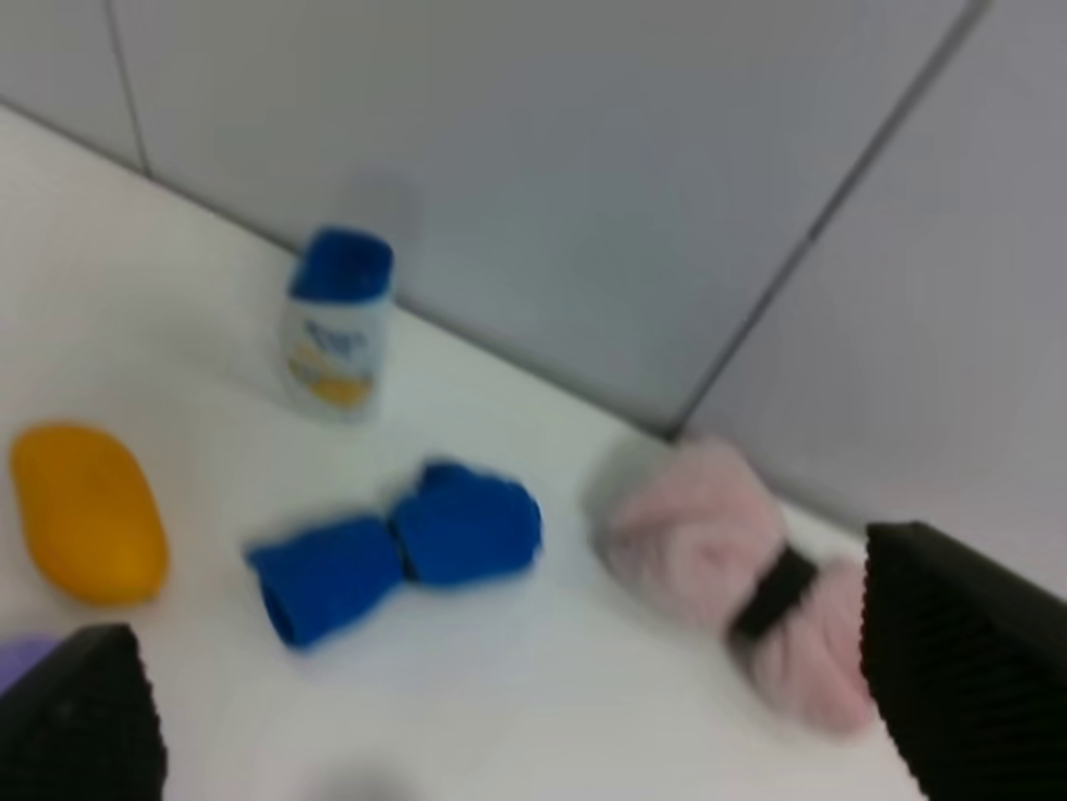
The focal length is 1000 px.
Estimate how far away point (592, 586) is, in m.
0.579
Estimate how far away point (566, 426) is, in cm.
63.0
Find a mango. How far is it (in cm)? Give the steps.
Position in the image: (87, 509)
Opposite edges: (66, 422), (111, 605)
Size in the image = √((111 - 66)² + (605 - 422)²) = 188 px
True size ≈ 9.8 cm
Depth = focal length · true size / size in the image = 1000 · 9.8 / 188 = 52.1 cm
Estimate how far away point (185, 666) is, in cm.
51.5
